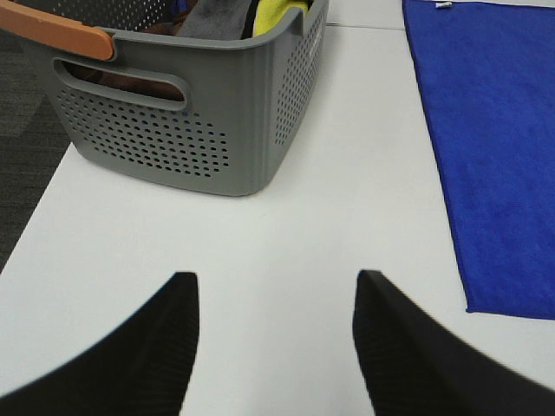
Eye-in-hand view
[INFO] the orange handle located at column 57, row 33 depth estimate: 0.330 metres.
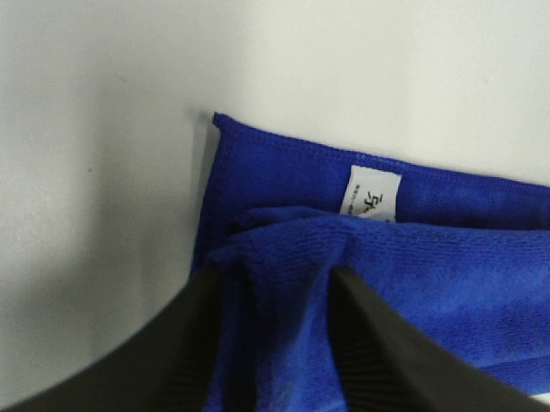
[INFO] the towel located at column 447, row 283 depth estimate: 0.162 metres.
